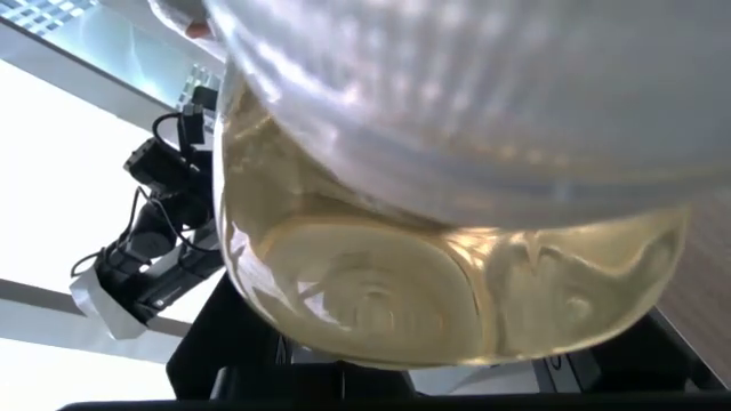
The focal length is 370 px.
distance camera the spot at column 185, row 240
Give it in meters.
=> About 0.568 m
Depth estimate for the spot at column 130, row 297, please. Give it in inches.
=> About 23.4 in
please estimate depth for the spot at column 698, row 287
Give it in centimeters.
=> About 31.5 cm
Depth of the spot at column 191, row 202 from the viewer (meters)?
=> About 0.545 m
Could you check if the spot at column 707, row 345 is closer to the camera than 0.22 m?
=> No
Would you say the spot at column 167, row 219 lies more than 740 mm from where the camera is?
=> No
